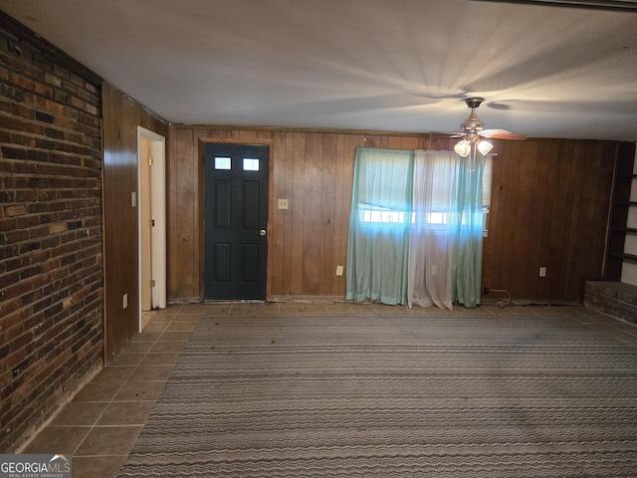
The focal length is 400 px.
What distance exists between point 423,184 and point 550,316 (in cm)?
217

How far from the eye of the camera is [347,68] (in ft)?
7.79

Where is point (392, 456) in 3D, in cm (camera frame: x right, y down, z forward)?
(39, 114, 210)

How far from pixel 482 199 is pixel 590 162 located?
4.99ft

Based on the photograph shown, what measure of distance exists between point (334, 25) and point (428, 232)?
3407 millimetres

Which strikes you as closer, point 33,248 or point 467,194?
point 33,248

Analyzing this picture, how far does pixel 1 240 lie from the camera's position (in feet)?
6.01

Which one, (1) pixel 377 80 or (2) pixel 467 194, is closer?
(1) pixel 377 80

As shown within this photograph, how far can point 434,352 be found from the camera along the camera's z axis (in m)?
3.52

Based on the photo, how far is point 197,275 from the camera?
15.8ft

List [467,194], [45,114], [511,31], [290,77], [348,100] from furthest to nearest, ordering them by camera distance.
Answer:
[467,194] > [348,100] > [290,77] > [45,114] > [511,31]

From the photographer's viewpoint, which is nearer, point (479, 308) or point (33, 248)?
point (33, 248)

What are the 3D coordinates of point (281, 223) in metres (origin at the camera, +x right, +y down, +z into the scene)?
(-0.45, -0.19, 4.84)

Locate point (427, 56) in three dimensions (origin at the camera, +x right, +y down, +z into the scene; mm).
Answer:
(586, -982, 2146)

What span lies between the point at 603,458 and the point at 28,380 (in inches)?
121

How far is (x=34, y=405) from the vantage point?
84.6 inches

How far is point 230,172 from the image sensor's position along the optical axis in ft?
15.4

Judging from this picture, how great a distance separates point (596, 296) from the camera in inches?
197

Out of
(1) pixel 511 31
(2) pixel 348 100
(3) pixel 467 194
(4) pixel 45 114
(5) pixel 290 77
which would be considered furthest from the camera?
(3) pixel 467 194

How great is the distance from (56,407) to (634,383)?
4018mm

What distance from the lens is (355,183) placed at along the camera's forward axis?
4.79 meters

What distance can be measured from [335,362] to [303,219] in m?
2.08

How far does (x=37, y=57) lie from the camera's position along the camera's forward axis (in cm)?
210
